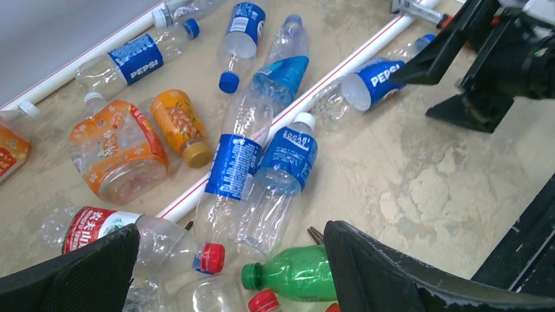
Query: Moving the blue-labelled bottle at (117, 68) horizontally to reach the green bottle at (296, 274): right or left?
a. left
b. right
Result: b
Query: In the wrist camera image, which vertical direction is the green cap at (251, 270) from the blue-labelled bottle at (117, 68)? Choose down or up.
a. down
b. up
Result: a
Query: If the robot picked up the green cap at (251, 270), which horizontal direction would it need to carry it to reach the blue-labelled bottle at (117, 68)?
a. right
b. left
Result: b
